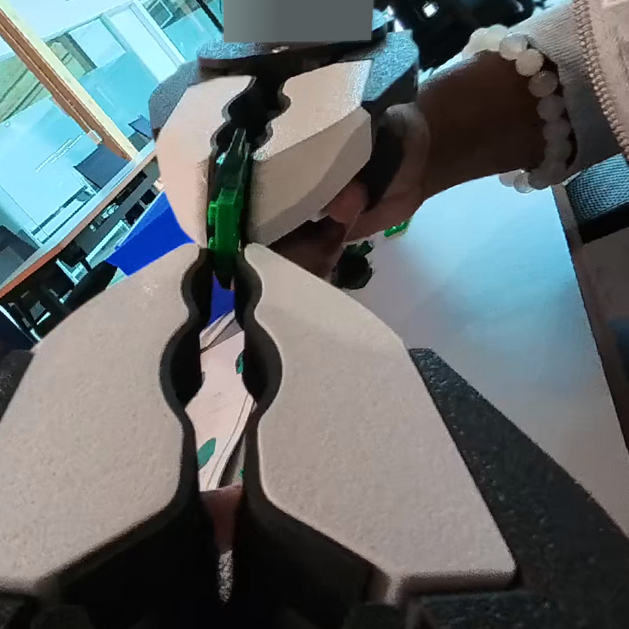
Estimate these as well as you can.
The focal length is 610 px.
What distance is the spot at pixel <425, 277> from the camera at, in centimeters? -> 36.3 centimeters, roughly.
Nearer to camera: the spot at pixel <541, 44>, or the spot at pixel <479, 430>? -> The spot at pixel <479, 430>, I think.
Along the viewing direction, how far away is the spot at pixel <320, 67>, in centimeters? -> 20.9 centimeters from the camera.
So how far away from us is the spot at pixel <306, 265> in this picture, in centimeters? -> Roughly 22.8 centimeters from the viewpoint.
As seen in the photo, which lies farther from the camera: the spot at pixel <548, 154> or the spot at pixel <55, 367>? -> The spot at pixel <548, 154> is the farther one.
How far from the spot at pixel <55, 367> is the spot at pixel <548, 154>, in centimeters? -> They're about 27.0 centimeters apart.
